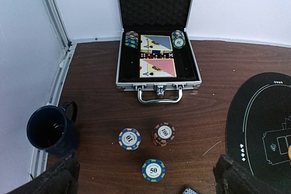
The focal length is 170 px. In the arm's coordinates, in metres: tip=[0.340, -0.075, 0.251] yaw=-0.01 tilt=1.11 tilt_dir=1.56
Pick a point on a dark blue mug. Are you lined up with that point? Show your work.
Dark blue mug: pixel (51, 130)
Spot straight below the gripper: (145, 185)
Offset right in the image ≈ -0.212 m
Offset up in the image ≈ 0.099 m
Image right, in the arm's axes = (cos(yaw), sin(yaw)) = (cos(-0.01), sin(-0.01)) = (1.000, -0.010)
Image up, in the arm's axes = (-sin(yaw), cos(yaw)) = (0.010, 1.000)
Move = offset right · image right + offset up · image up = -0.212 · (1.000, -0.010) + 0.099 · (0.010, 1.000) = (-0.211, 0.101) m
New position = tip + move = (0.340, -0.075) + (-0.211, 0.101) = (0.129, 0.026) m
Length of the move = √((-0.211)² + 0.101²) = 0.234 m
Lined up (within 0.02 m)? 0.234 ≥ 0.02, so no
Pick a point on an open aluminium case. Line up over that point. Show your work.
Open aluminium case: pixel (156, 58)
Spot straight below the gripper: (145, 185)
Offset right in the image ≈ 0.029 m
Offset up in the image ≈ 0.311 m
Image right, in the arm's axes = (cos(yaw), sin(yaw)) = (cos(-0.01), sin(-0.01)) = (1.000, -0.010)
Image up, in the arm's axes = (-sin(yaw), cos(yaw)) = (0.010, 1.000)
Move = offset right · image right + offset up · image up = 0.029 · (1.000, -0.010) + 0.311 · (0.010, 1.000) = (0.032, 0.311) m
New position = tip + move = (0.340, -0.075) + (0.032, 0.311) = (0.372, 0.236) m
Length of the move = √(0.032² + 0.311²) = 0.313 m
Lined up already (within 0.02 m)? 0.313 ≥ 0.02, so no
